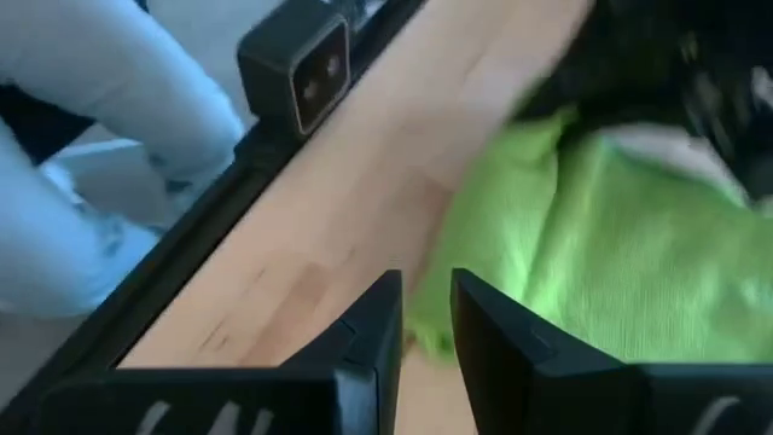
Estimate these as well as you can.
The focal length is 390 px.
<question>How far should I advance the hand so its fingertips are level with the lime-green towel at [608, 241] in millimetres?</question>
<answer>72</answer>
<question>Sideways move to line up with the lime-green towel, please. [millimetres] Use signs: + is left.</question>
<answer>-91</answer>
